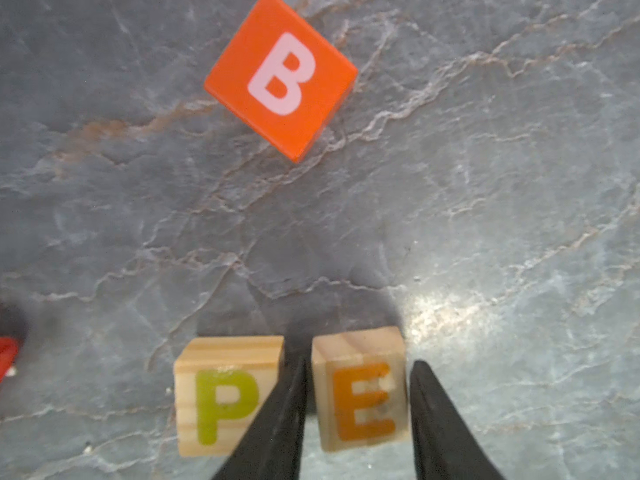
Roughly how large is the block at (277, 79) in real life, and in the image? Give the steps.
Real size ~ 2.9 cm
Edges: (244, 121), (317, 32)
Size in pixels = sqrt((317 - 244)**2 + (121 - 32)**2) = 115 px
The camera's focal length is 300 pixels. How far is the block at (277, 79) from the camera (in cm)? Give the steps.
Distance = focal length * real size / size in pixels = 300 * 2.9 / 115 = 7.6 cm
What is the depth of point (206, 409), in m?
0.09
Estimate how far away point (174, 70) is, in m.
0.09
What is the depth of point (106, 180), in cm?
8.9
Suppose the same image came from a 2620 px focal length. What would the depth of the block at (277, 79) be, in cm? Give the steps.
Distance = focal length * real size / size in pixels = 2620 * 2.9 / 115 = 66.1 cm
